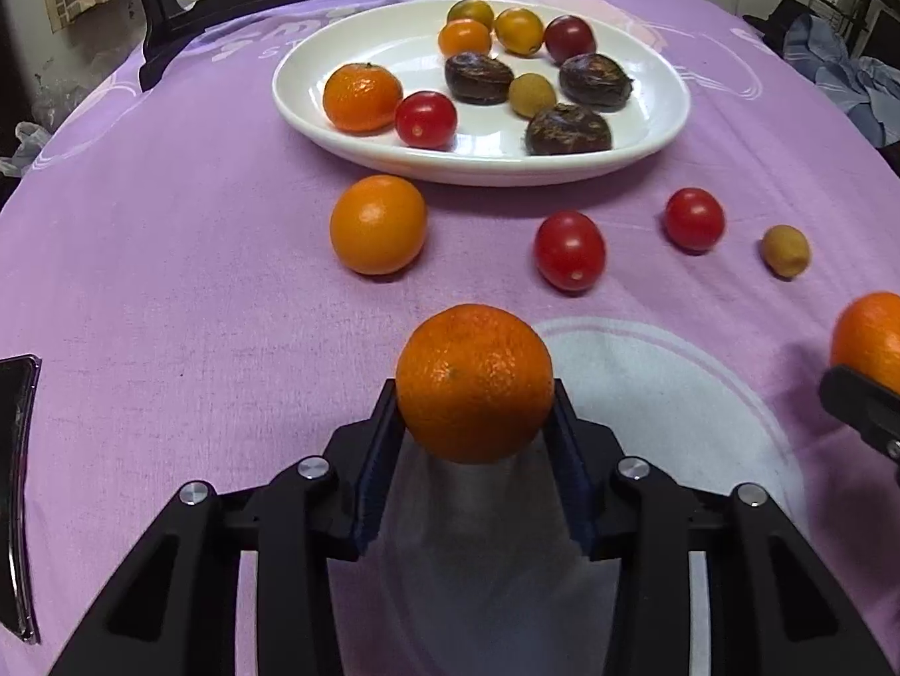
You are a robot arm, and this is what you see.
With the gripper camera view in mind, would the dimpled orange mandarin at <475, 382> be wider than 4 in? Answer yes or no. No.
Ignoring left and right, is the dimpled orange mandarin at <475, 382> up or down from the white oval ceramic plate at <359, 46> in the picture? Down.
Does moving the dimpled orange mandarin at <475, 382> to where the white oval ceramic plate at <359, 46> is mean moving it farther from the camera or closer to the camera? Farther.
